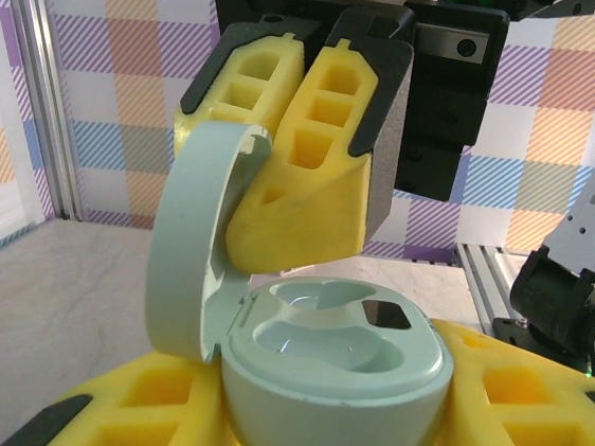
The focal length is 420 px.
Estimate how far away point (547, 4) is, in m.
0.204
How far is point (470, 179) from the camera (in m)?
0.704
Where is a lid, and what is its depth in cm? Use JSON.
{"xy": [196, 289], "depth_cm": 6.3}
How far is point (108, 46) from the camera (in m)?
0.690
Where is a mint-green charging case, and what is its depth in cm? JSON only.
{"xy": [311, 382], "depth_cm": 5.5}
